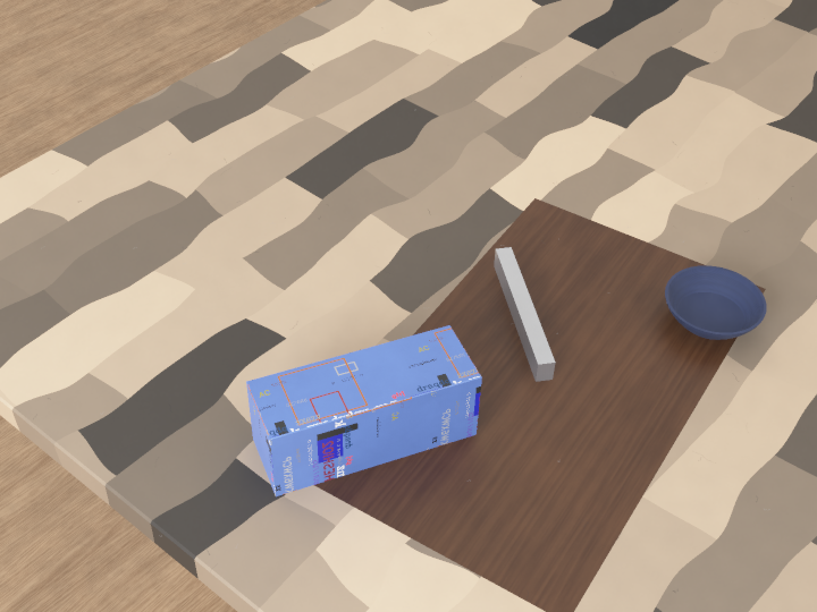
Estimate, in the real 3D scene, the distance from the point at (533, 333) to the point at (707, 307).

Around 17.2 cm

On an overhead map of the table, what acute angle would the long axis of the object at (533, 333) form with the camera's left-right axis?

Around 79 deg

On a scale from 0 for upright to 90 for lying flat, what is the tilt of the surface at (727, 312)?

Around 90 deg

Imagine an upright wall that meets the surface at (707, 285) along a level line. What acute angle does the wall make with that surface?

Around 40 deg

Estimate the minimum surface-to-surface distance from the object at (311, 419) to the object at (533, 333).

Around 7.1 cm

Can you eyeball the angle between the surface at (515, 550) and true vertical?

Around 90 deg

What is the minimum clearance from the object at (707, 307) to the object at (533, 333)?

Around 11.6 cm

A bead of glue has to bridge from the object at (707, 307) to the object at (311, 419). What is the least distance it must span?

Around 20.8 cm

